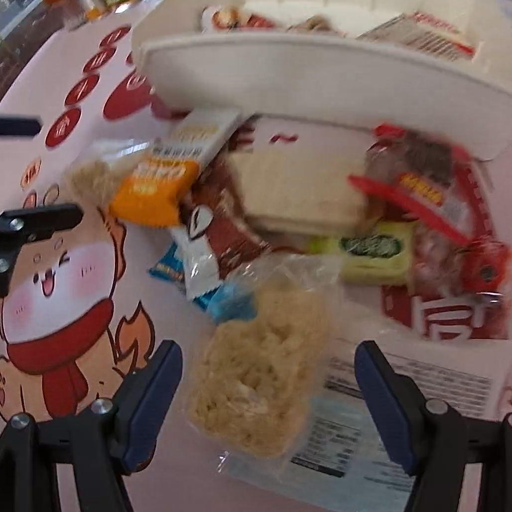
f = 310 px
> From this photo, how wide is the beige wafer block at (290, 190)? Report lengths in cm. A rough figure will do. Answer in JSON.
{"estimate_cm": 8}
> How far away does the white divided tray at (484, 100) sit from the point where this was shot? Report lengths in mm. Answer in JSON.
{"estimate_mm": 129}
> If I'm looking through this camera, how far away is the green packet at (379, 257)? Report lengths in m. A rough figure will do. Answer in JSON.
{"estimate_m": 0.16}
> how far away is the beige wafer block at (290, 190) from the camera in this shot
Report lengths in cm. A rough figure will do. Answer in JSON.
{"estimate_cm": 17}
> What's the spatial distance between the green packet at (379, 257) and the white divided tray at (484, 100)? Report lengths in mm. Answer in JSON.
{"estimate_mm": 122}
